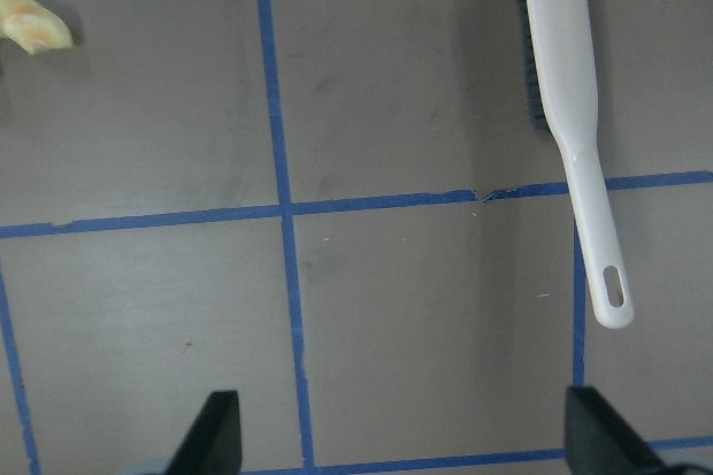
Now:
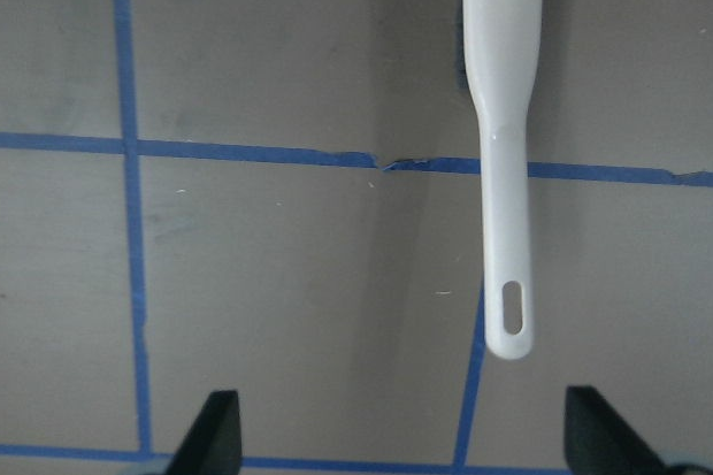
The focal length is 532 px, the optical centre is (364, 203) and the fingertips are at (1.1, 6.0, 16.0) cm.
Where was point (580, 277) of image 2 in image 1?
[654, 265]
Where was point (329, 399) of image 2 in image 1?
[458, 400]
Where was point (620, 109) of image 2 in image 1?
[661, 128]
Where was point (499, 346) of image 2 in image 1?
[607, 319]
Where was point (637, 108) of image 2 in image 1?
[675, 126]
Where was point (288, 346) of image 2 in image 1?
[420, 357]
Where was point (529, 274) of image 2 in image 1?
[621, 260]
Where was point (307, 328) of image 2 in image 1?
[435, 339]
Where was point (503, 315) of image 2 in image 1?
[607, 293]
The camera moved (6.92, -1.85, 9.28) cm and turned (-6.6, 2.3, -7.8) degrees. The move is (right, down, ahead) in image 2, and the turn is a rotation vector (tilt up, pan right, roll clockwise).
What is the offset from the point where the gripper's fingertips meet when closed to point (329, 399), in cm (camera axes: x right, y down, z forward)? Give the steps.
Same point in image 1: (458, 400)
Lens distortion: small
Corrected for the turn = (458, 400) rotated by (6.6, -2.3, 7.8) degrees = (411, 341)
Disparity in x = 411 − 329 = 82 px
Pixels from centre = 411 − 364 = 47 px
Depth = (focal length × move right − pixels from centre × move ahead) / disparity = (532 × 6.92 − 47 × 9.28) / 82 = (3681.44 − 436.16) / 82 = 3245.28 / 82 = 39.6 cm
Right of the camera = (x − centre x) × depth / focal length = (329 − 364) × 39.6 / 532 = -2.6 cm
Down from the camera = (y − centre y) × depth / focal length = (399 − 203) × 39.6 / 532 = 14.6 cm
Offset = (right, down, depth) − fingertips = (-2.6, 14.6, 39.6) − (1.1, 6.0, 16.0) = (-3.7, 8.6, 23.6) cm
Between the fingers? no
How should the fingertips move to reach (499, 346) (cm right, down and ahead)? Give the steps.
Same point in image 1: (607, 319)
Lens distortion: small
Corrected for the turn = (607, 319) rotated by (6.6, -2.3, 7.8) degrees = (564, 284)
Disparity in x = 564 − 499 = 65 px
Pixels from centre = 564 − 364 = 200 px
Depth = (focal length × move right − pixels from centre × move ahead) / disparity = (532 × 6.92 − 200 × 9.28) / 65 = (3681.44 − 1856) / 65 = 1825.44 / 65 = 28.1 cm
Right of the camera = (x − centre x) × depth / focal length = (499 − 364) × 28.1 / 532 = 7.1 cm
Down from the camera = (y − centre y) × depth / focal length = (346 − 203) × 28.1 / 532 = 7.6 cm
Offset = (right, down, depth) − fingertips = (7.1, 7.6, 28.1) − (1.1, 6.0, 16.0) = (6.0, 1.6, 12.1) cm
Between the fingers? no
